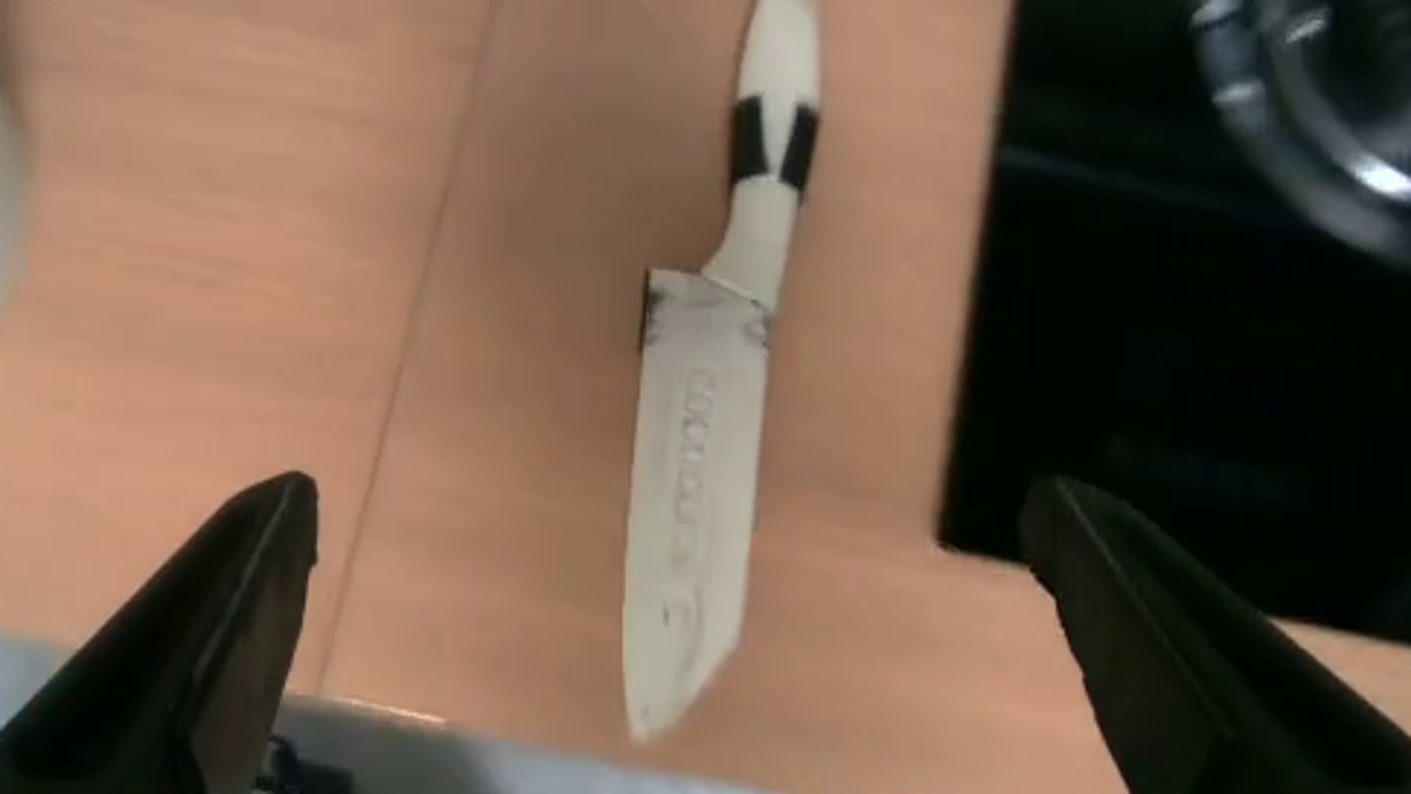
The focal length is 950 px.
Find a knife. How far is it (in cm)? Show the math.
Pixel: (711, 306)
Opposite edges: (644, 355), (767, 374)
Size in pixels = √((767 − 644)² + (374 − 355)²) = 124 px
True size ≈ 4.2 cm
Depth = focal length × true size / size in pixels = 950 × 4.2 / 124 = 32.2 cm
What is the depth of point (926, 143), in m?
0.342
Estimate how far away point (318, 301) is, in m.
0.327
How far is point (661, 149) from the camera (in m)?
0.340
